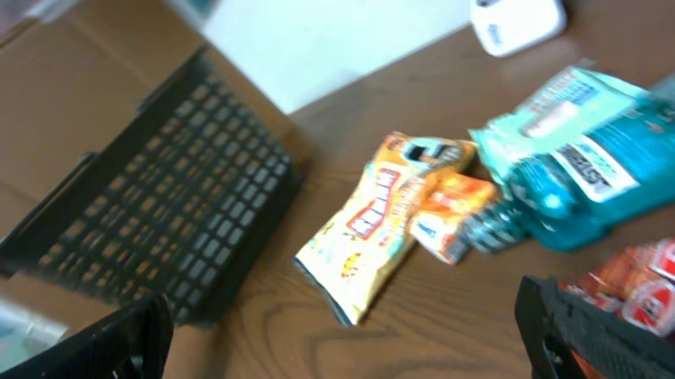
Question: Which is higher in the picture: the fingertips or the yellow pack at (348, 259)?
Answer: The yellow pack at (348, 259)

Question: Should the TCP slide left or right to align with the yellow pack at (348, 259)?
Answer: Right

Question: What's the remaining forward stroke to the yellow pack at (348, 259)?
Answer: 8.3 inches

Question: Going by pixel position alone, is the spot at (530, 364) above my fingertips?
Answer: No

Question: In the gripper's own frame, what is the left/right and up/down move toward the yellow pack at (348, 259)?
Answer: Right: 0.5 inches, down: 5.4 inches

